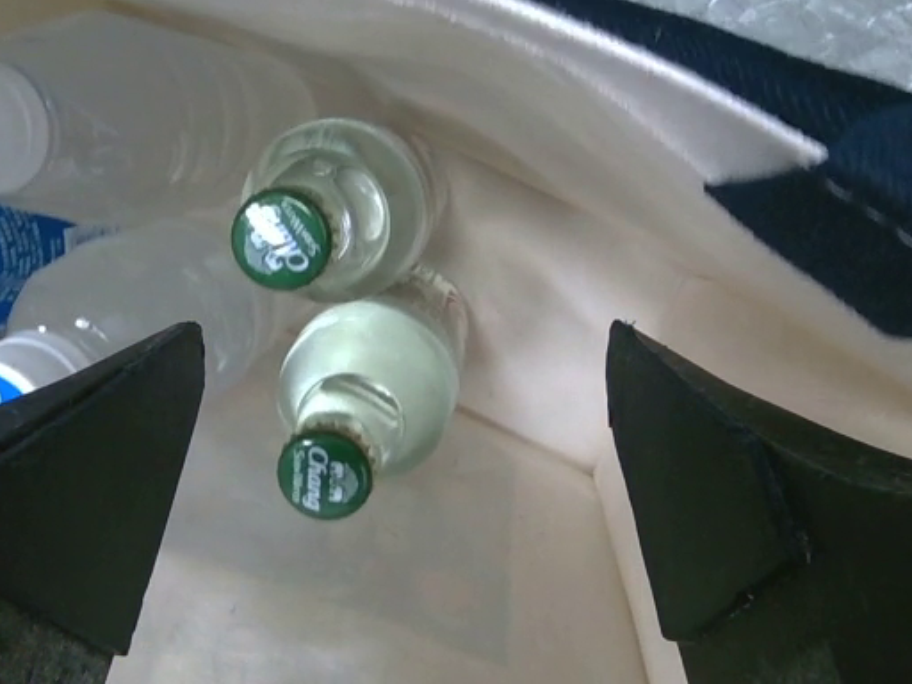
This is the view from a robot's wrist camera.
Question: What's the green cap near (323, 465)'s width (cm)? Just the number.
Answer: 2.6

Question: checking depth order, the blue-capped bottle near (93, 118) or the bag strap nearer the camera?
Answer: bag strap

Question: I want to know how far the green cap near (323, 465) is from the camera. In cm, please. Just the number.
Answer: 19.2

